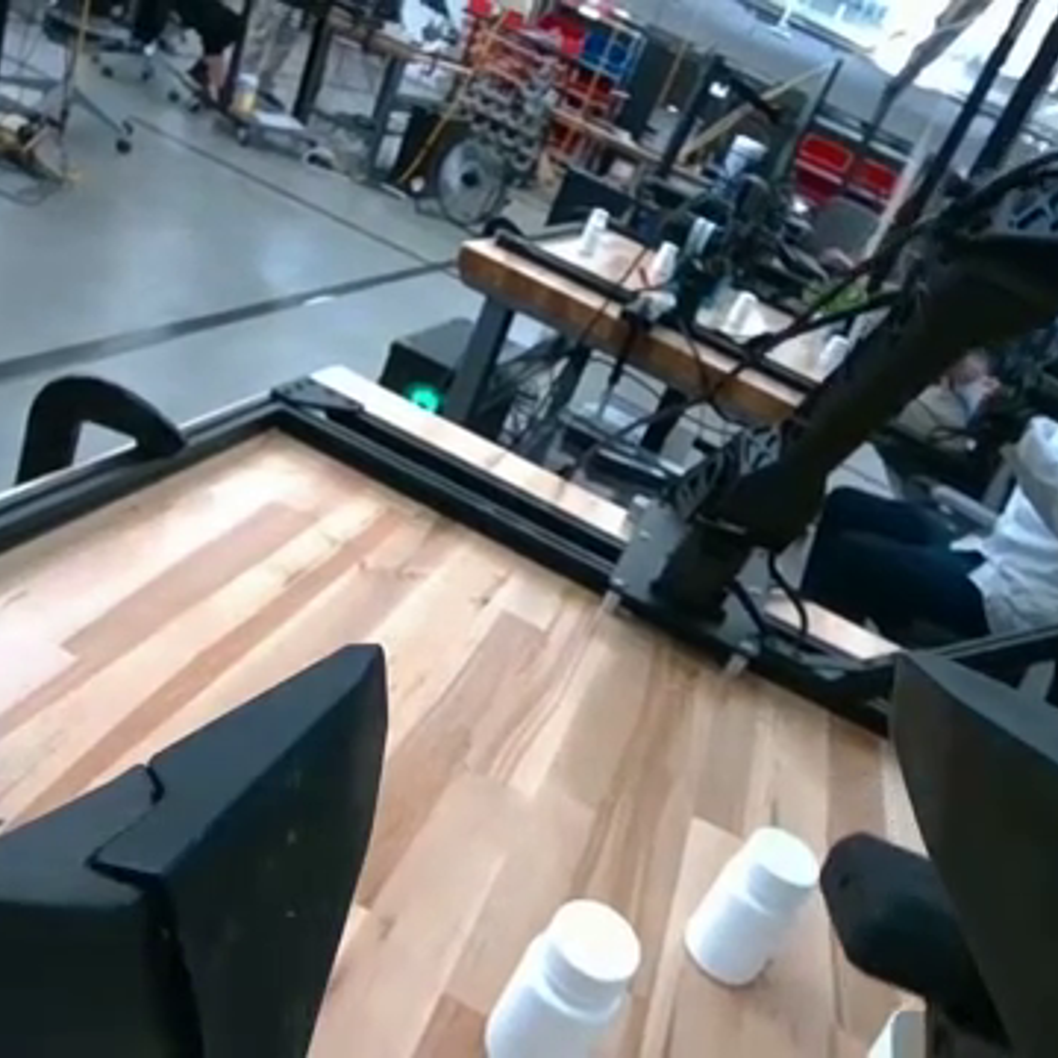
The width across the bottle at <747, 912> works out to 39 mm.
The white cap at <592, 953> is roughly 35 mm across.
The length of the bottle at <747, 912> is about 82 mm.
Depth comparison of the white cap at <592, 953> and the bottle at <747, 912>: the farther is the bottle.
